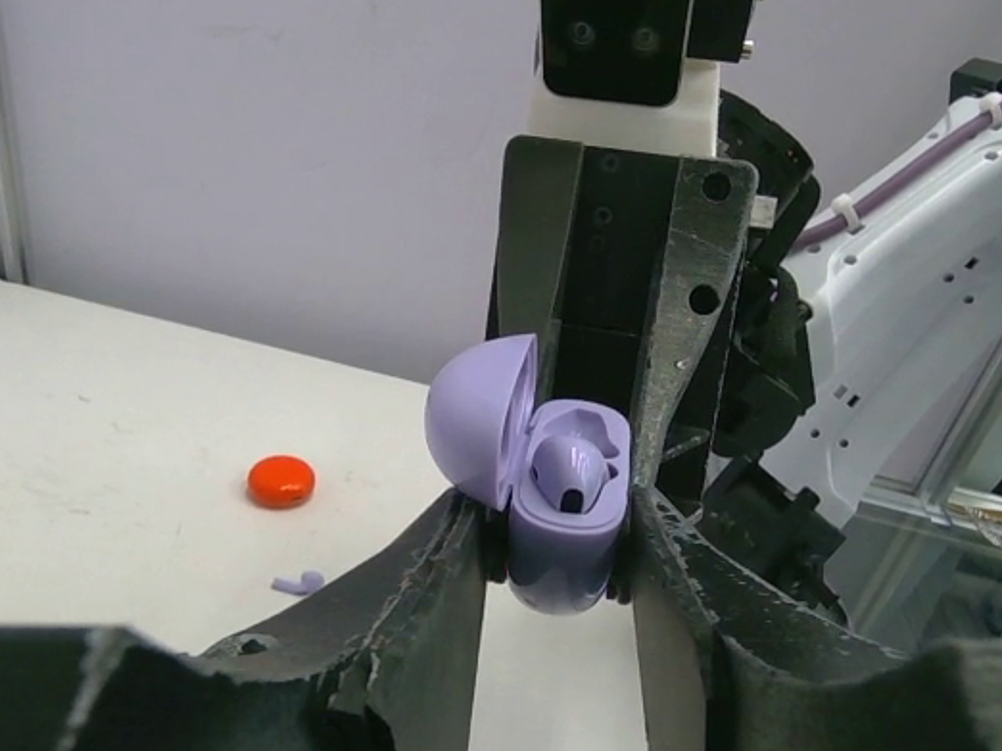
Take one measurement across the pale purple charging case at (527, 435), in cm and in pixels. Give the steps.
Real span ≈ 4.7 cm
Opposite edges: (474, 348), (610, 571)
Span in pixels = sqrt((610 - 474)^2 + (571 - 348)^2) = 261 px
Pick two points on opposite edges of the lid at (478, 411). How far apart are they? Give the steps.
Real span ≈ 2.8 cm
Opposite edges: (461, 490), (494, 340)
Span in pixels = sqrt((494 - 461)^2 + (490 - 340)^2) = 154 px
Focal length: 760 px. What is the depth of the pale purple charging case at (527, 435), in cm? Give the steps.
Depth = focal length * real span / span in pixels = 760 * 4.7 / 261 = 13.7 cm
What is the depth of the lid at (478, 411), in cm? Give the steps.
Depth = focal length * real span / span in pixels = 760 * 2.8 / 154 = 13.8 cm
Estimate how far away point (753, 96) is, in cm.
65.2
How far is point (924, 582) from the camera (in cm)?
81.4
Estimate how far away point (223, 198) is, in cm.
74.8
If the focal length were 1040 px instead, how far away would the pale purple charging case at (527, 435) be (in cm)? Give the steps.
Depth = focal length * real span / span in pixels = 1040 * 4.7 / 261 = 18.7 cm
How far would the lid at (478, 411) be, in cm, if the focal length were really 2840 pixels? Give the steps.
Depth = focal length * real span / span in pixels = 2840 * 2.8 / 154 = 51.6 cm
